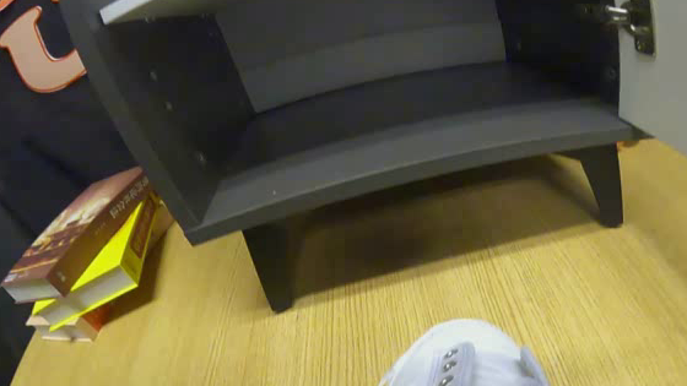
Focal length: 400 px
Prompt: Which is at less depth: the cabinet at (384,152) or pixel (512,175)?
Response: cabinet at (384,152)

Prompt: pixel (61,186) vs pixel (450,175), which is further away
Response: pixel (61,186)

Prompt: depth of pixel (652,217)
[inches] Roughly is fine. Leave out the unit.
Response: 13

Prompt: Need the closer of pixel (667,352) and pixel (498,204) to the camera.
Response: pixel (667,352)

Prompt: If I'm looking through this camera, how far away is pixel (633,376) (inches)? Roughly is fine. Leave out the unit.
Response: 8

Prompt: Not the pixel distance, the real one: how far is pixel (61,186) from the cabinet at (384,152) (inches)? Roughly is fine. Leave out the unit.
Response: 34

